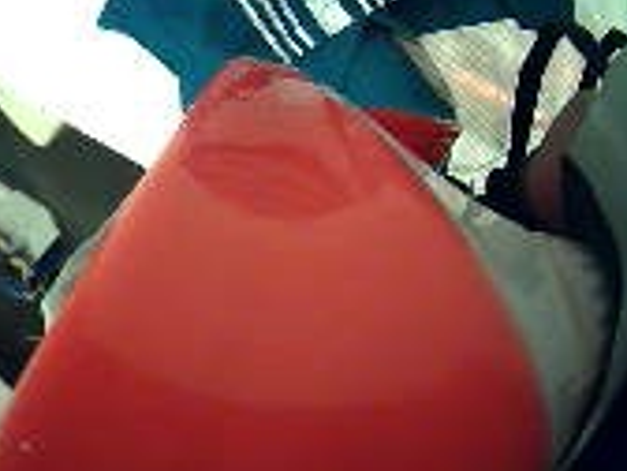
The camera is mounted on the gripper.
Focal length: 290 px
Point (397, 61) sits 15.8cm from the camera.
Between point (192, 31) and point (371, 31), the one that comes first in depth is point (192, 31).
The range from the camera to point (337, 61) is 15.0cm.
